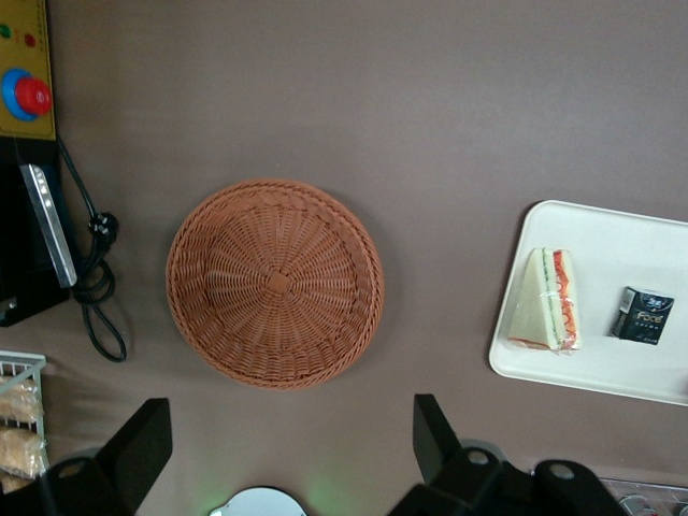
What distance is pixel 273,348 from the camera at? ~61.8 cm
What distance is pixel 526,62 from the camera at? ~52.9 cm
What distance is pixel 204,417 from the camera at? ~67.1 cm
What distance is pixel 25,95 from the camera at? ~50.4 cm
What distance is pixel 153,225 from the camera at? ~59.9 cm
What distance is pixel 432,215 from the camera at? ~58.0 cm
